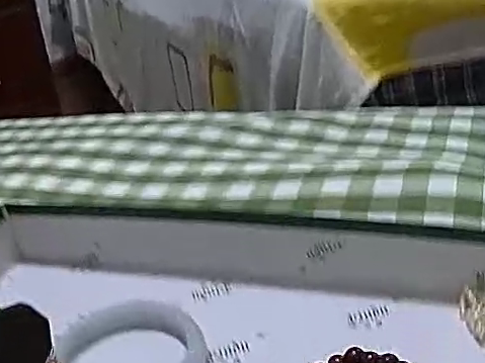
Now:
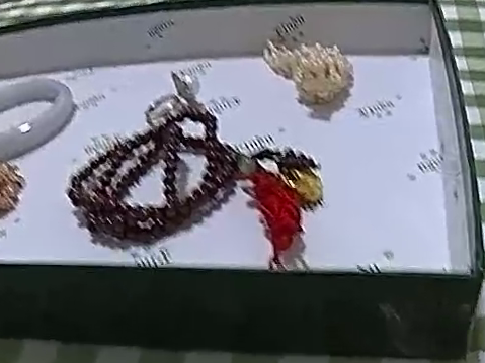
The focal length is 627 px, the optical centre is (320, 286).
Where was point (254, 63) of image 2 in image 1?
[446, 315]
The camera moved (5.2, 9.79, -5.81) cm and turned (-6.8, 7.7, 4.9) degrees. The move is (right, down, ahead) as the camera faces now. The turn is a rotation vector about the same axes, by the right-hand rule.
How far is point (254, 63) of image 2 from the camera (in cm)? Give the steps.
In image 1: (446, 315)
Lens distortion: too large to triangulate
Estimated depth ≈ 31.8 cm
